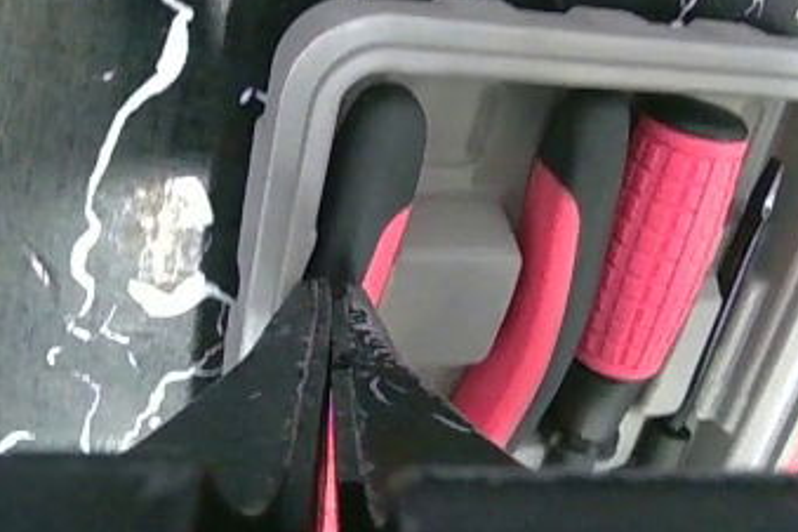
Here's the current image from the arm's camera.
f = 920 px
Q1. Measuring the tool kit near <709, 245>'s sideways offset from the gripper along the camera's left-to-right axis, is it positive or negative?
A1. positive

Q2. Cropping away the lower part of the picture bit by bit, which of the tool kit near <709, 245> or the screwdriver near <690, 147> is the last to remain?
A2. the screwdriver

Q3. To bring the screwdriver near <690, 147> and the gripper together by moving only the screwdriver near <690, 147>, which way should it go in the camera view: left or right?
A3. left

